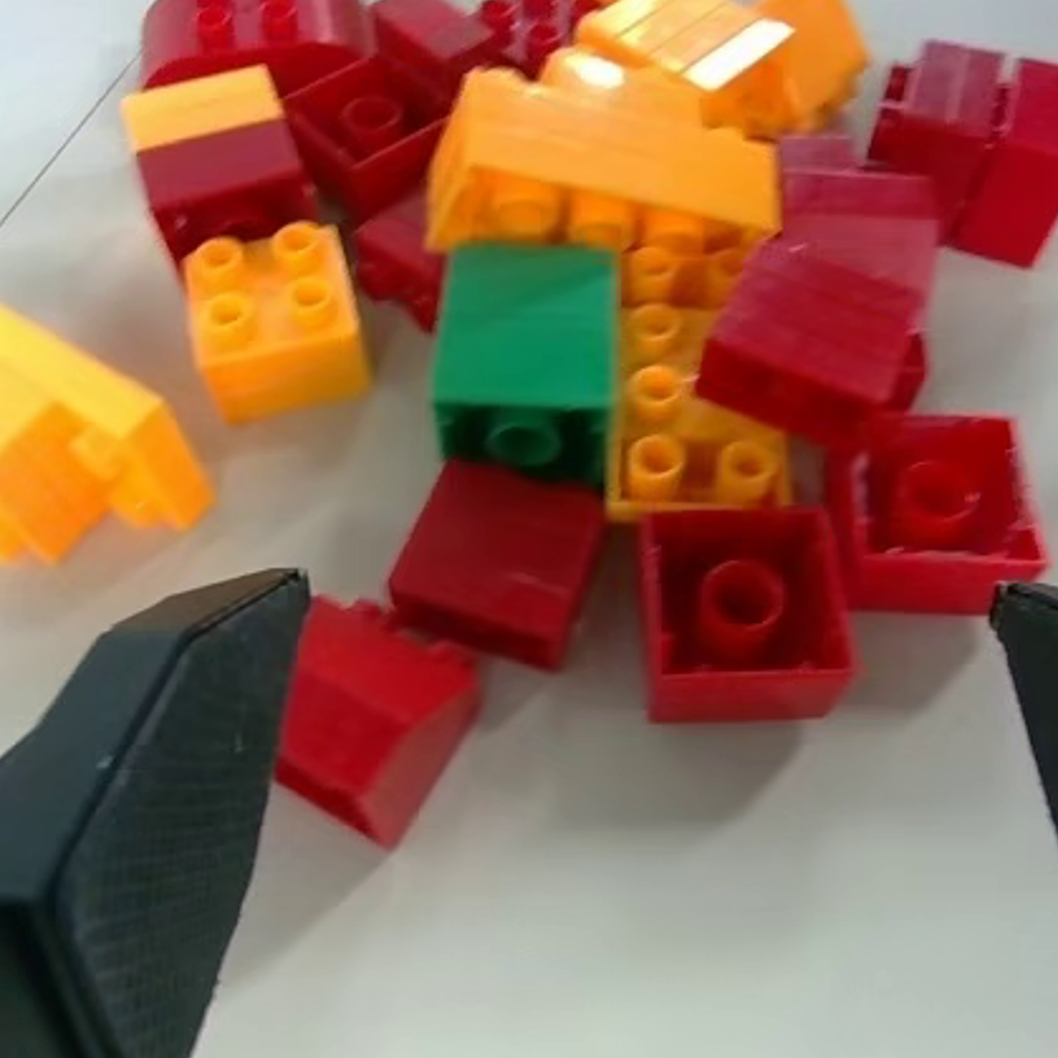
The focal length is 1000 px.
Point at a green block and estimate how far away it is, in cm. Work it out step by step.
Location: (526, 329)
Endpoints: (438, 353), (614, 368)
Size in the image = sqrt((614 - 438)^2 + (368 - 353)^2) = 177 px
Actual size ≈ 2.9 cm
Distance from the camera = focal length * actual size / size in the image = 1000 * 2.9 / 177 = 16.4 cm
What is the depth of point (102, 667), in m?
0.072
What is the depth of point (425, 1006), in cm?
14.0
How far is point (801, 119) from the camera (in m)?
0.214
